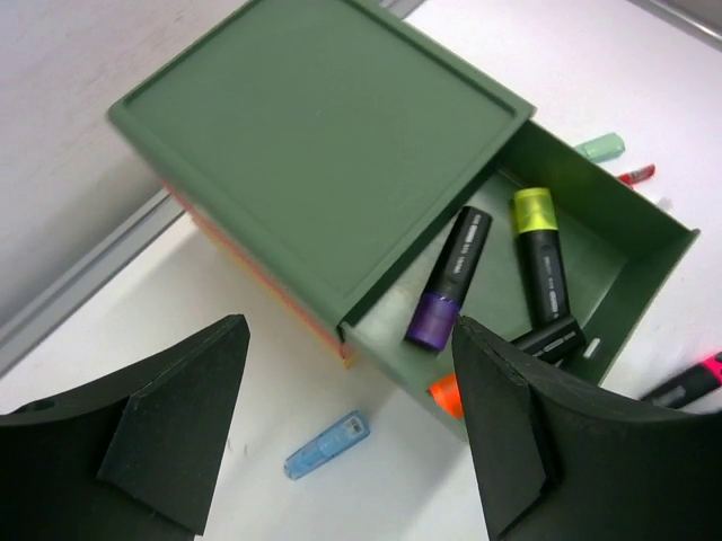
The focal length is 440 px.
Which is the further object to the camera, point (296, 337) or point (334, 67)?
point (296, 337)

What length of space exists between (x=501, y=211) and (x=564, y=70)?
1.144 feet

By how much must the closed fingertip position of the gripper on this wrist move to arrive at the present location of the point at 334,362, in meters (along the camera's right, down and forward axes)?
(-0.024, 0.072, 0.291)

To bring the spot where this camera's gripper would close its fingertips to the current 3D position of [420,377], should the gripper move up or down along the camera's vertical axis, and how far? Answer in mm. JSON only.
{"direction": "down", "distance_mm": 51}

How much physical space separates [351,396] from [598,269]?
246 millimetres

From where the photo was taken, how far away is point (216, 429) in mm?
122

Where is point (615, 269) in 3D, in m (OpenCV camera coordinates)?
(0.181, -0.001, 0.319)

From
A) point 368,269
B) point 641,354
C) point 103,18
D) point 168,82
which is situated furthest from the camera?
point 641,354

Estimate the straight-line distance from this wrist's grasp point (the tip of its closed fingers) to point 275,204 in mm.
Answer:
127

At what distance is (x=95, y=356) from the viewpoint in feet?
1.455

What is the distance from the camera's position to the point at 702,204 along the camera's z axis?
0.496 metres

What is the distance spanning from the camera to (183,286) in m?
0.467

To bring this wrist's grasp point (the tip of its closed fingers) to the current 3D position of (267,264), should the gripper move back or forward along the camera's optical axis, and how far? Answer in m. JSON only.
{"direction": "forward", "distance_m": 0.095}

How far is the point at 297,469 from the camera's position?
39.9cm

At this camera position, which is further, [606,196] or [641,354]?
[641,354]

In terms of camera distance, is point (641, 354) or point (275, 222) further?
point (641, 354)

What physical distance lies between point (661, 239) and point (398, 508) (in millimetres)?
308

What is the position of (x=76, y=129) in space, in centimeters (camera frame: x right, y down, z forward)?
(-27.6, -13.6, 41.7)

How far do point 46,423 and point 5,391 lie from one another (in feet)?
1.627

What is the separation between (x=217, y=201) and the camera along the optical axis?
0.828 feet

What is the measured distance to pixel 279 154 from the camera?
0.868 feet

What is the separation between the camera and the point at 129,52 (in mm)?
408

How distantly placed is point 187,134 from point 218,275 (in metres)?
0.227

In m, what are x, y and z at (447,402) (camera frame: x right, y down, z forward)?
(0.052, 0.083, 0.277)

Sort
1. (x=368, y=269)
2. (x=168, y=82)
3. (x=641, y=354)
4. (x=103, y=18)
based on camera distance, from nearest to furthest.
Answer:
(x=368, y=269), (x=168, y=82), (x=103, y=18), (x=641, y=354)

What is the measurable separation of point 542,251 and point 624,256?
0.069 m

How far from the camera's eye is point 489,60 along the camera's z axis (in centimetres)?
56.5
